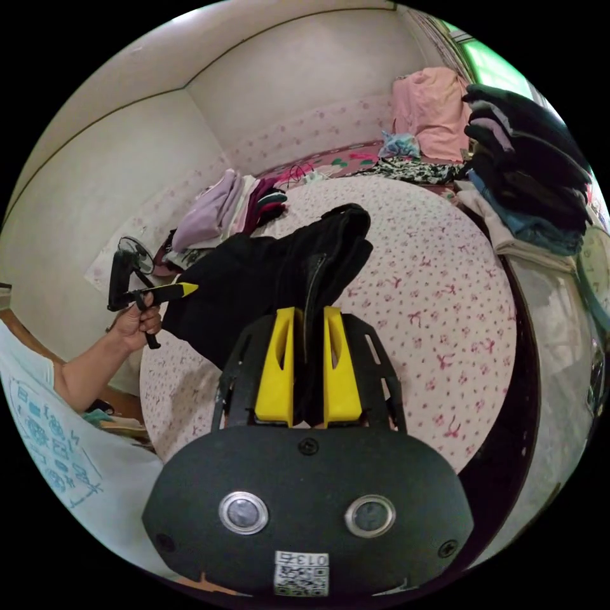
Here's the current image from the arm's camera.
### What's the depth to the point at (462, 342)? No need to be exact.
approximately 23cm

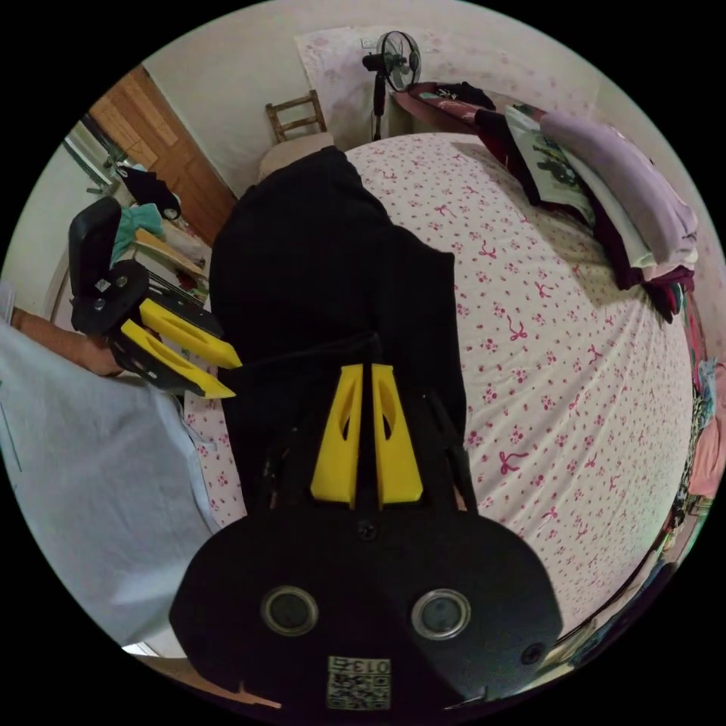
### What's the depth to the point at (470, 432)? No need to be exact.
approximately 19cm

